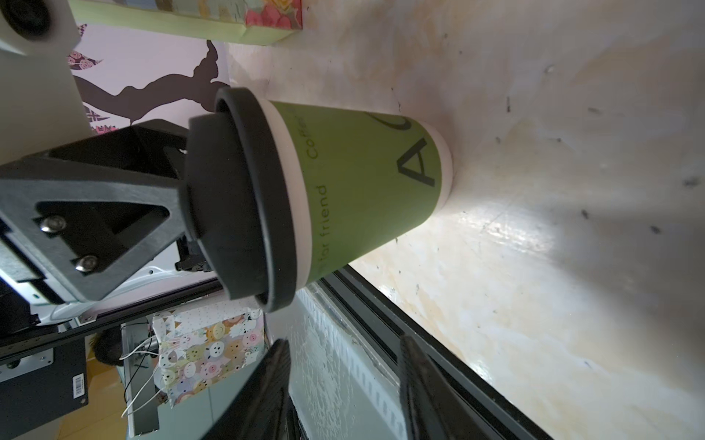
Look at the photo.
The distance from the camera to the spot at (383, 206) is 107 mm.
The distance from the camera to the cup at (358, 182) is 97 mm.
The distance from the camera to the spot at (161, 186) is 107 mm.
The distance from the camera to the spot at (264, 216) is 77 mm.
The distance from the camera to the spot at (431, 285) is 168 mm.
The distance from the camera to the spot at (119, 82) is 537 mm.
